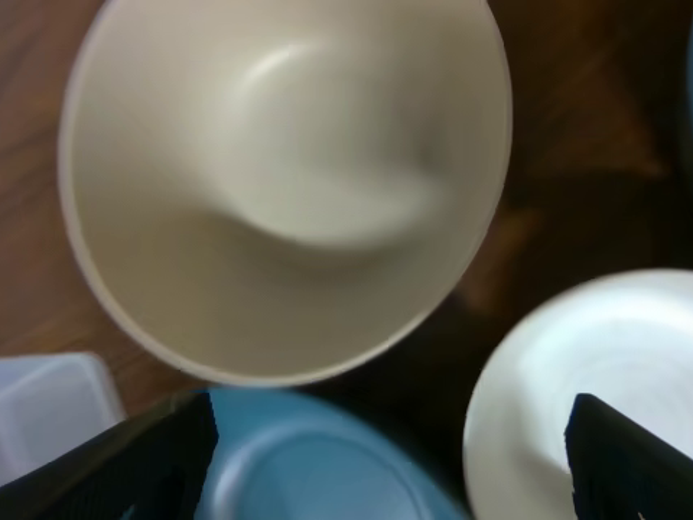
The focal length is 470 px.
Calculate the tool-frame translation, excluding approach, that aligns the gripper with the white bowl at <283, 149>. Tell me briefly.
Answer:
Move 0.048 metres to the left and 0.027 metres up.
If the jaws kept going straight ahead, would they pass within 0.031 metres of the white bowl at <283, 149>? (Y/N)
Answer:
N
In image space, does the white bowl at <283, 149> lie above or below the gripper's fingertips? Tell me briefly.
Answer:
The white bowl at <283, 149> appears above the gripper's fingertips in the 2D image.
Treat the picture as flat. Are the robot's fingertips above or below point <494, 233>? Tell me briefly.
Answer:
In the picture, the robot's fingertips are below point <494, 233>.
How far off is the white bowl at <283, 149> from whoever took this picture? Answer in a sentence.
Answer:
Looking through the camera, the white bowl at <283, 149> is about 0.217 metres away.
